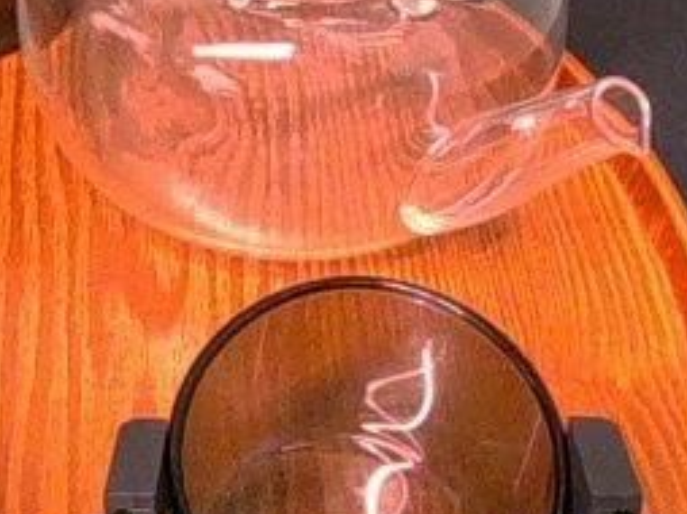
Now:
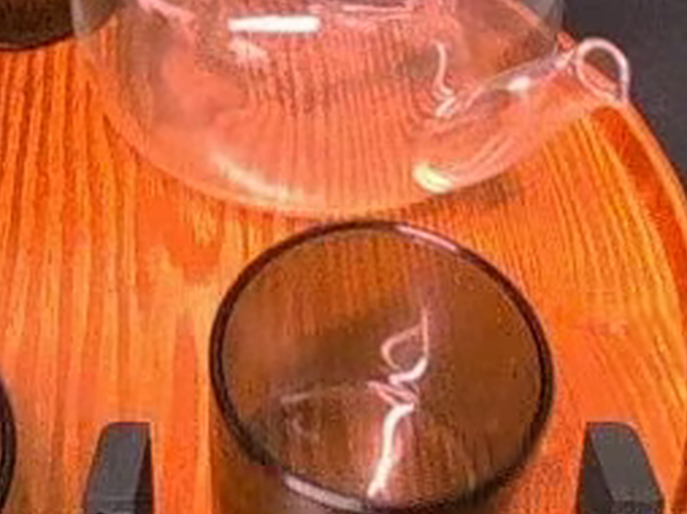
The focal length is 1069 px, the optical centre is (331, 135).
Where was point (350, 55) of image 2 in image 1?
[331, 82]
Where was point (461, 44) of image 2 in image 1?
[456, 73]
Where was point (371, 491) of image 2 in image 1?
out of view
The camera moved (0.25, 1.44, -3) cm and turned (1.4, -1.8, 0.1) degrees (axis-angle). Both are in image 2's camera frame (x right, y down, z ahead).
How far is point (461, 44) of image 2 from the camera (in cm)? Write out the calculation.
Match in image 1: (456, 73)
Lens distortion: small
With the camera's turn undone = (456, 73) rotated by (-1.4, 1.8, -0.1) degrees = (490, 99)
Parallax in y = 99 - 44 = 55 px
Pixels from centre = 99 - 135 = -36 px
Depth = (focal length * move down - pixels from centre * move ahead) / parallax = (1069 * 1.44 - (-36) * (-3)) / 55 = (1539.36 - 108) / 55 = 1431.36 / 55 = 26.0 cm
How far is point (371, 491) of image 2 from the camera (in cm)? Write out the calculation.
Match in image 1: out of view, so can't triangulate
Depth by eye ~ 24.5 cm
